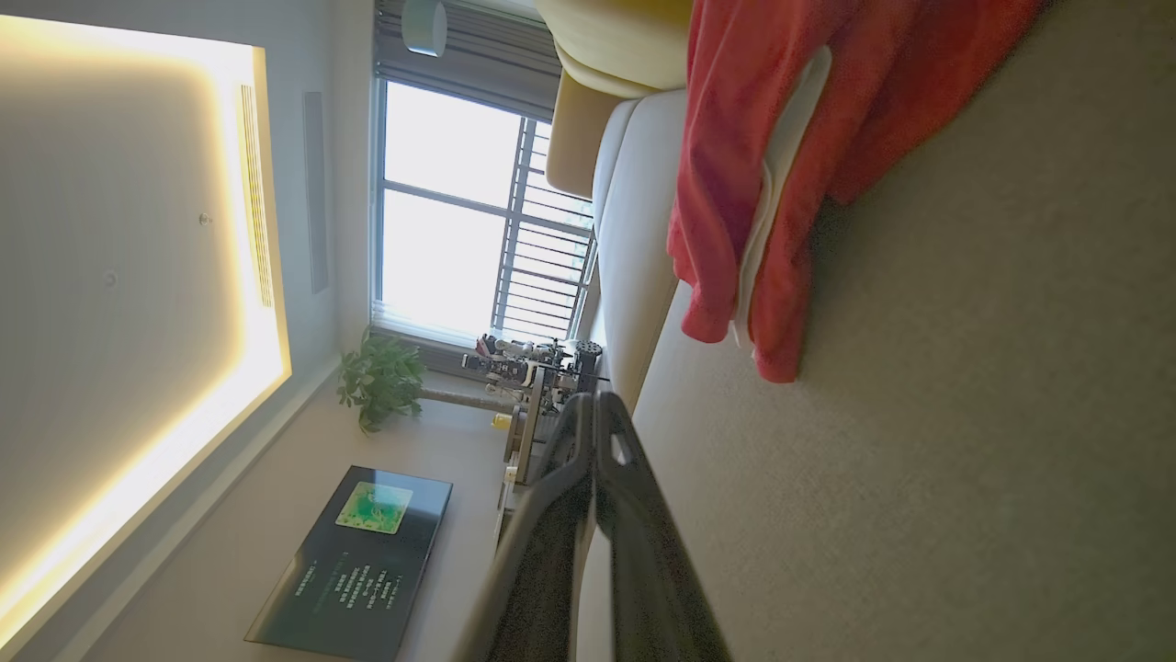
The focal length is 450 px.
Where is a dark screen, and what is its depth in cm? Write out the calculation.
Location: (354, 562)
Endpoints: (301, 545), (419, 585)
Apparent size = √((419 − 301)² + (585 − 545)²) = 125 px
Actual size ≈ 75.9 cm
Distance from the camera = focal length × actual size / apparent size = 450 × 75.9 / 125 = 273.2 cm
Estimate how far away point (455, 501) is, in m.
3.26
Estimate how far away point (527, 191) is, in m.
4.02
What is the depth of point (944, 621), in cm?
13.7
